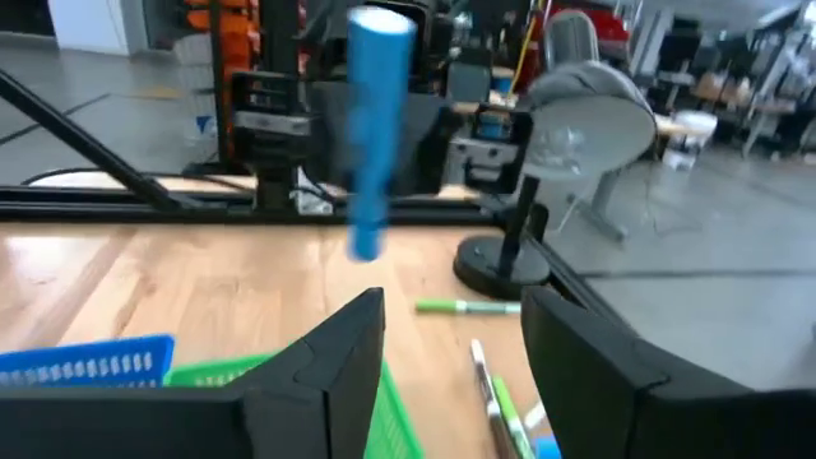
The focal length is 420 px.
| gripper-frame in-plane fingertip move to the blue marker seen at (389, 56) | left: 1.9 cm; up: 6.3 cm |
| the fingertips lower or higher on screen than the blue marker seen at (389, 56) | lower |
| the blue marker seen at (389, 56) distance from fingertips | 10.1 cm |
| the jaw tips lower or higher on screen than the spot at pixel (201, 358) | higher |
